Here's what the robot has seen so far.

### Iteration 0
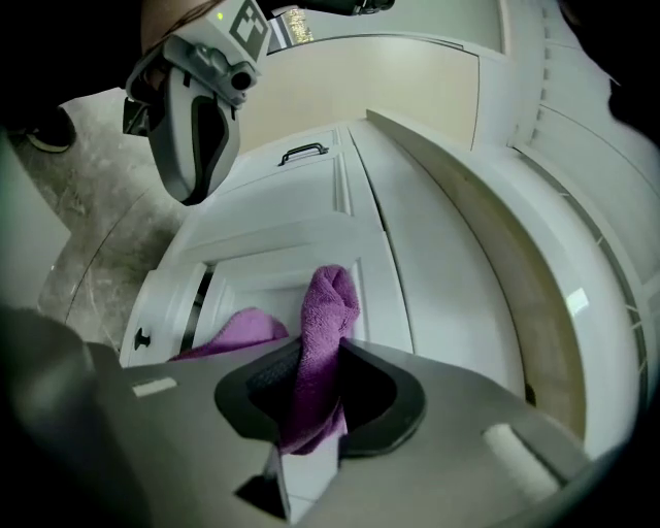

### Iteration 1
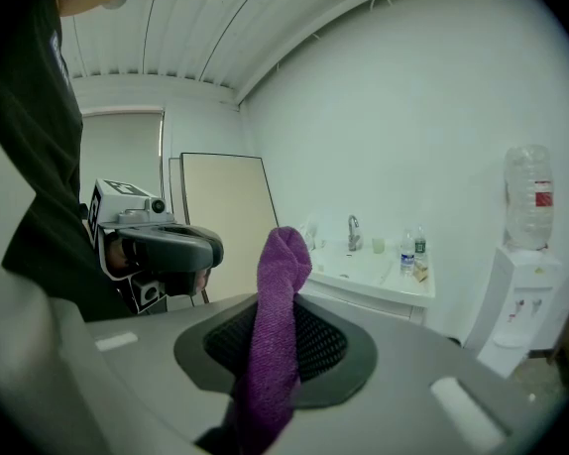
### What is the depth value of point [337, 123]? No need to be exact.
Approximately 0.97 m.

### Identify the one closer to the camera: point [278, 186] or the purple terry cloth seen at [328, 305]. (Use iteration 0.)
The purple terry cloth seen at [328, 305].

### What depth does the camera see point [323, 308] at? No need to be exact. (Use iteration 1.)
Approximately 0.08 m.

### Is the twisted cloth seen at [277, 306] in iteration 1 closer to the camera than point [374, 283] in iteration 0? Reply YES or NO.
YES.

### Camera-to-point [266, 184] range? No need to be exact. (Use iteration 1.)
Approximately 1.71 m.

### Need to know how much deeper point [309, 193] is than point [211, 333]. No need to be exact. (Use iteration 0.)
Approximately 0.10 m.

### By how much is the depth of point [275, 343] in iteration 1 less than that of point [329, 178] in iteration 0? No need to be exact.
0.17 m.

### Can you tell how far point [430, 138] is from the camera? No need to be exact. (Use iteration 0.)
Approximately 0.17 m.

